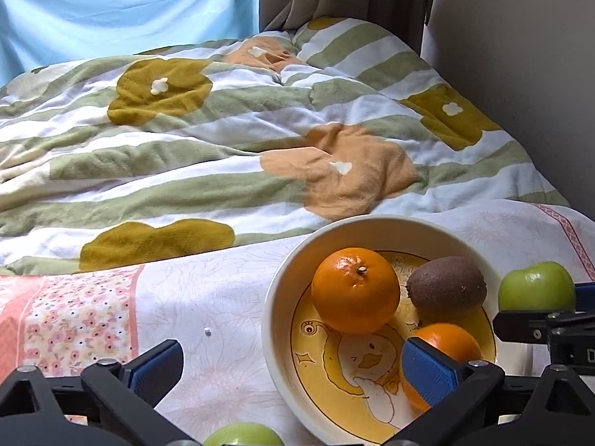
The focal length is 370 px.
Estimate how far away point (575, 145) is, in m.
0.705
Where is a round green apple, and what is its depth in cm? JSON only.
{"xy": [544, 286], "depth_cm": 17.7}
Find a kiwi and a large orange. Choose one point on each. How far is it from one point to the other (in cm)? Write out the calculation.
Kiwi: at (450, 283), depth ≈ 25.0 cm
Large orange: at (354, 286), depth ≈ 23.2 cm
Difference across the image ≈ 7.6 cm
Depth difference = 25.0 - 23.2 = 1.8 cm
Straight-line distance = sqrt(difference across the image^2 + depth difference^2) = sqrt(7.6^2 + 1.8^2) = 7.8 cm
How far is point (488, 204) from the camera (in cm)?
38.3
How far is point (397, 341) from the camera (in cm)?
26.1
